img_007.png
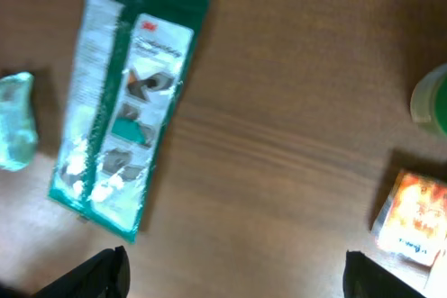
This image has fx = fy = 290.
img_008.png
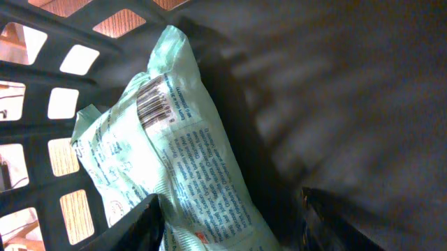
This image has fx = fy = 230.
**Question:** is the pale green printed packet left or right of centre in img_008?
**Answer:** Left.

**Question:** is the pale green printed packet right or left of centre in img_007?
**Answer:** Left.

